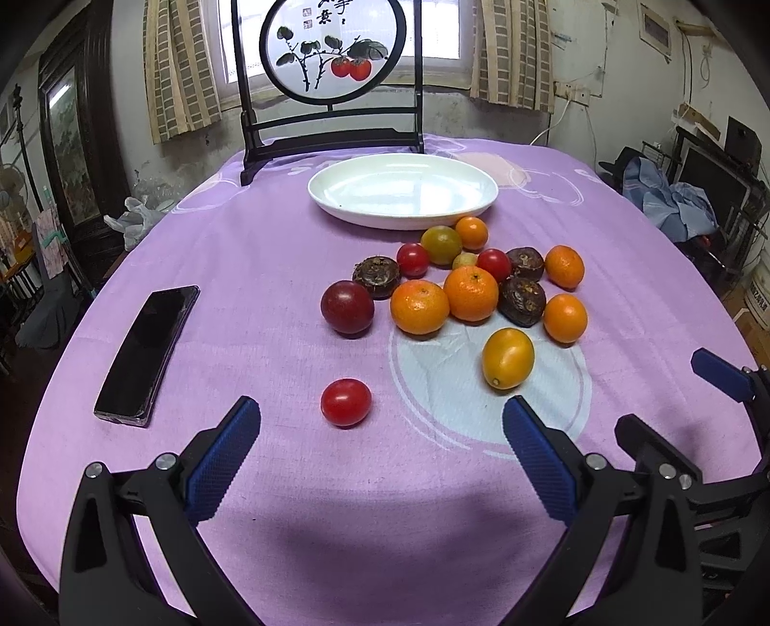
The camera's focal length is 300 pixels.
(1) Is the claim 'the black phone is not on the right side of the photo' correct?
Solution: Yes
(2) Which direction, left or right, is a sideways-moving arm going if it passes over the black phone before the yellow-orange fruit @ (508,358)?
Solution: Right
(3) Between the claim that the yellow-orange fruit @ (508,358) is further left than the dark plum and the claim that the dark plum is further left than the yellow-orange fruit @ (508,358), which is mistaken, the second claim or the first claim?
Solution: The first claim
